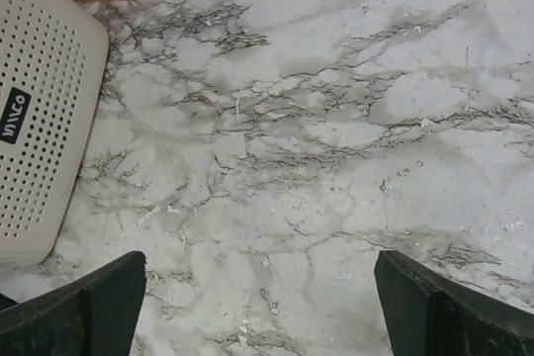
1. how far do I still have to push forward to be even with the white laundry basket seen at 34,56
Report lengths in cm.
Still 31.6 centimeters.
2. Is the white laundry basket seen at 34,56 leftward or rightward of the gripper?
From what I can see, left.
